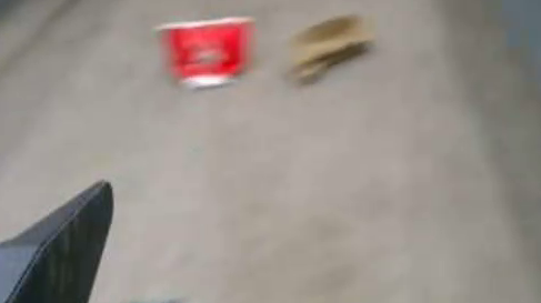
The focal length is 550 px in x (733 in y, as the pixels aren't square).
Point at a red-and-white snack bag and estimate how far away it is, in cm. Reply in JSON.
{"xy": [206, 50], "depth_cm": 106.1}
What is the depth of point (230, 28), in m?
1.056
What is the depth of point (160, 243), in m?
0.736
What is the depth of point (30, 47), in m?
1.273
